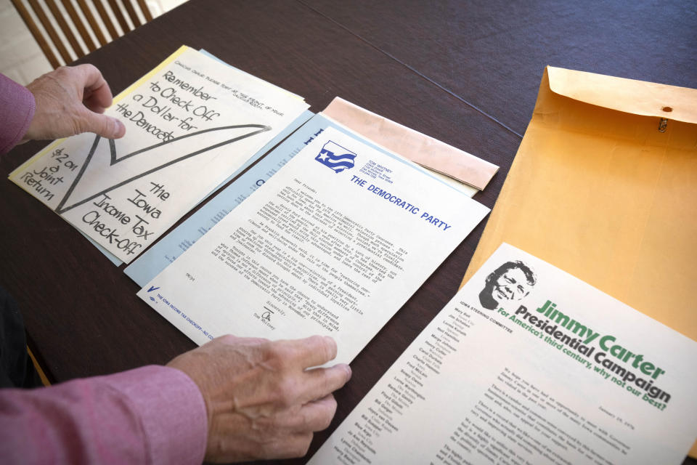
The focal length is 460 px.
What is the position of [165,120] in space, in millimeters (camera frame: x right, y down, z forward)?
(-310, -189, 780)

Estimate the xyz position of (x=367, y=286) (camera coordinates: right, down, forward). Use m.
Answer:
(0.02, 0.07, 0.57)

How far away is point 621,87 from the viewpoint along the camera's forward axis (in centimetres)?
66

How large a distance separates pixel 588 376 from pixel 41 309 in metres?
0.66

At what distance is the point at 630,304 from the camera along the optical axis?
0.52m

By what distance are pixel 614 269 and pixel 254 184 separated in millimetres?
493

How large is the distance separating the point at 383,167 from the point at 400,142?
58 mm

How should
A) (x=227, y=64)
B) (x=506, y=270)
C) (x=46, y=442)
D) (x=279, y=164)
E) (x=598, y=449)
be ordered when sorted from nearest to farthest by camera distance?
1. (x=46, y=442)
2. (x=598, y=449)
3. (x=506, y=270)
4. (x=279, y=164)
5. (x=227, y=64)

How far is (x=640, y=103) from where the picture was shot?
63cm

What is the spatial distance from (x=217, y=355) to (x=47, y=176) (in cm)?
46

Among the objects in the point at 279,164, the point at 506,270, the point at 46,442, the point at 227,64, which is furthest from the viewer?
the point at 227,64

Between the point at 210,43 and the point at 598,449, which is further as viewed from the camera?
the point at 210,43

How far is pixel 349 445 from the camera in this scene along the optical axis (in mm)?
481

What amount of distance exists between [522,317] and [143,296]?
1.55ft

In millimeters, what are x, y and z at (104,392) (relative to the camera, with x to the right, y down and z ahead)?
(-223, 146, 420)

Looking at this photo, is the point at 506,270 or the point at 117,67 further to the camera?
the point at 117,67

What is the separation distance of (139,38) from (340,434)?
84cm

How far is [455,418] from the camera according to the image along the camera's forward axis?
1.57 feet

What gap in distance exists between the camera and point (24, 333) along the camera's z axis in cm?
57

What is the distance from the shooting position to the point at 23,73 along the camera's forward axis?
6.50 feet

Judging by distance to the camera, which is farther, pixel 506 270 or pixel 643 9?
pixel 643 9

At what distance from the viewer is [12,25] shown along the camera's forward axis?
80.0 inches

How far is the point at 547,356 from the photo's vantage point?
0.50m
